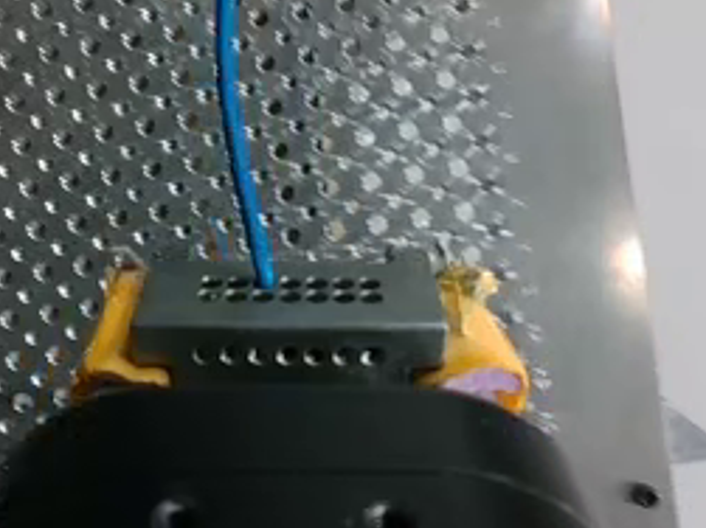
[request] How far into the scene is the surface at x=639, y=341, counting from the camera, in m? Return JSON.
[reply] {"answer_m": 0.403}
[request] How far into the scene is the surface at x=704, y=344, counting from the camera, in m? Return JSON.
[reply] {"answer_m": 0.407}
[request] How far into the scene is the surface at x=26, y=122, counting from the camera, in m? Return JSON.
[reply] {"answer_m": 0.393}
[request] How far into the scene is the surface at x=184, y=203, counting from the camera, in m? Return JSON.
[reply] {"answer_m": 0.395}
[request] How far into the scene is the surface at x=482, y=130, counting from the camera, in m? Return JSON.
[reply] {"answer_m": 0.397}
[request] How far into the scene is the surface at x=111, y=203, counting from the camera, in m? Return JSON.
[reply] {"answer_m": 0.395}
